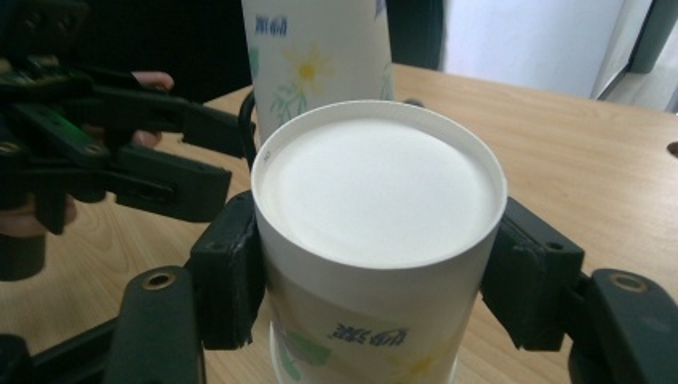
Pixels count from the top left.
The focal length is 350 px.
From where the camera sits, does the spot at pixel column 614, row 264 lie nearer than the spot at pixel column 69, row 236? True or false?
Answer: True
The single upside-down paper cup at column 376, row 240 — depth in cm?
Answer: About 6.7 cm
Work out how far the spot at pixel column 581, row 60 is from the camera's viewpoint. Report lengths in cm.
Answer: About 145.1 cm
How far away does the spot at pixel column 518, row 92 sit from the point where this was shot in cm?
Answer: About 46.0 cm
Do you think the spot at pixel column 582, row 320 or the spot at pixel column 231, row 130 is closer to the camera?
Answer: The spot at pixel column 582, row 320
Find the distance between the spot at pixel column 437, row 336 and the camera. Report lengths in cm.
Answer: About 7.5 cm
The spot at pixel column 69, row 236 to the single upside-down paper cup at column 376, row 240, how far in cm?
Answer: About 34.7 cm
